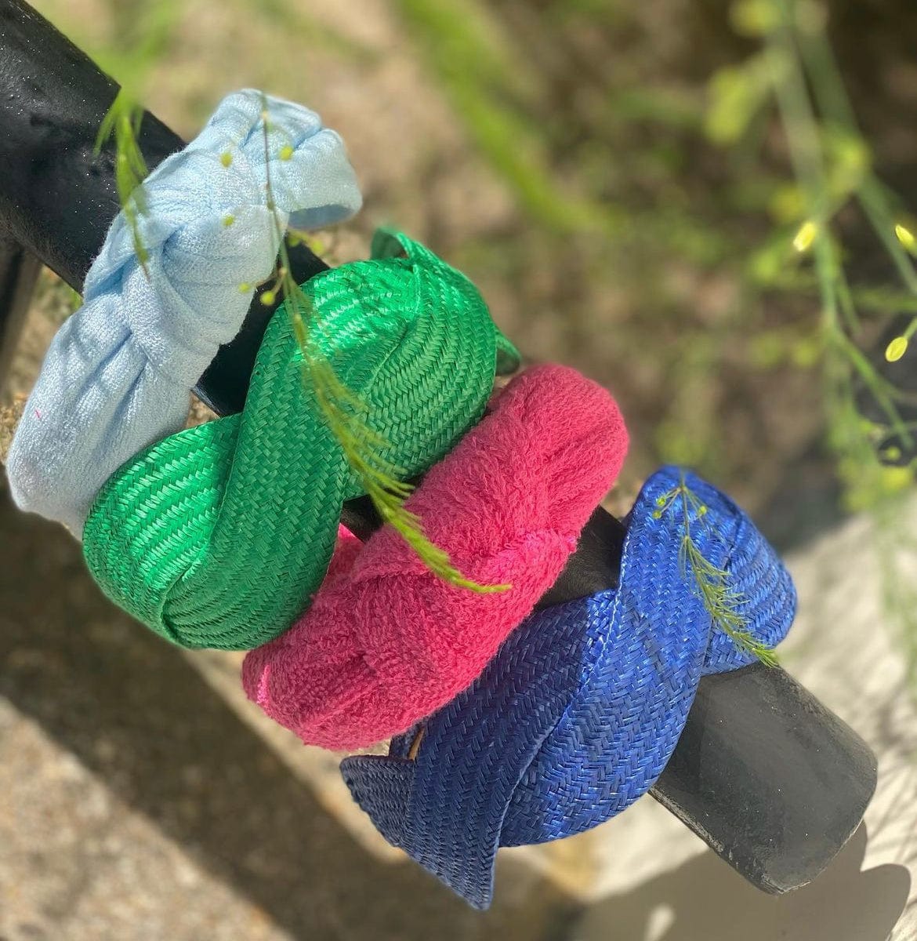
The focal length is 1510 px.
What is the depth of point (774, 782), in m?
0.481
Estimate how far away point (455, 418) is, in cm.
44.7
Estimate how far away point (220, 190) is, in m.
0.429
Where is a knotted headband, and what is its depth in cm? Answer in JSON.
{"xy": [574, 697], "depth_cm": 45.4}
